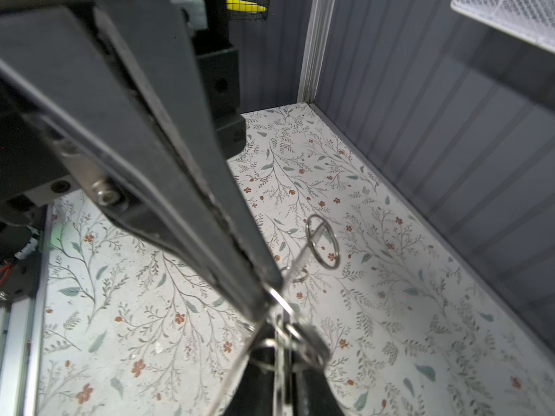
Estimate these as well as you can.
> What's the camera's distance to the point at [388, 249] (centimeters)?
48.6 cm.
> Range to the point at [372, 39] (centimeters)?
55.7 cm.
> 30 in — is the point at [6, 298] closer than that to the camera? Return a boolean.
True
